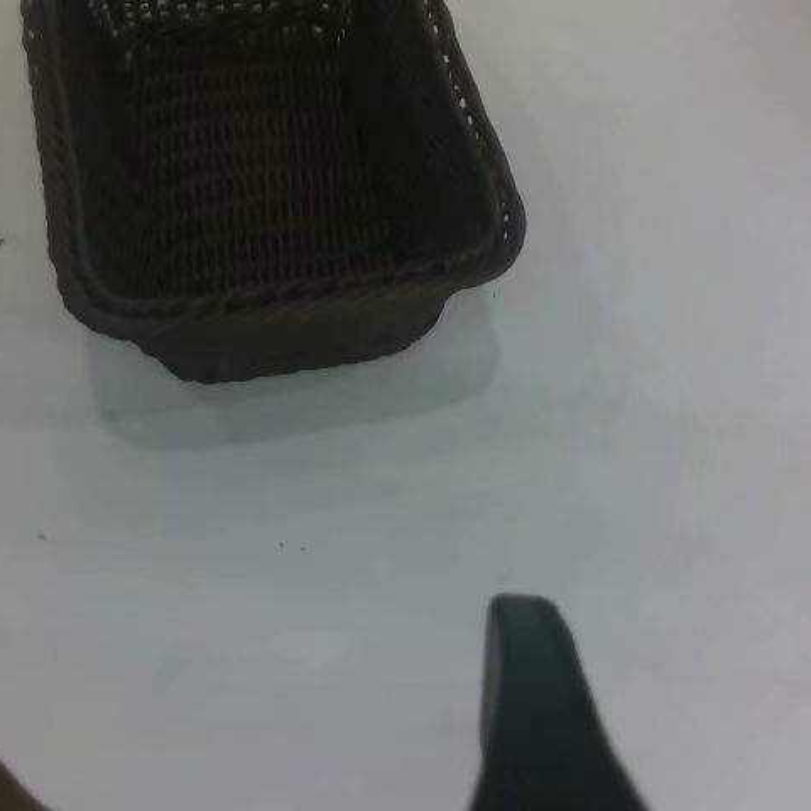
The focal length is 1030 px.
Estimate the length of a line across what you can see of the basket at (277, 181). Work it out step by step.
Actual span ≈ 19.6 cm
Edge pixels: (44, 190), (514, 190)
Span in pixels = 514 − 44 = 470 px
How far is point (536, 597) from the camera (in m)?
0.459
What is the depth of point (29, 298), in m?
0.531
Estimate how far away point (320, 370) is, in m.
0.515
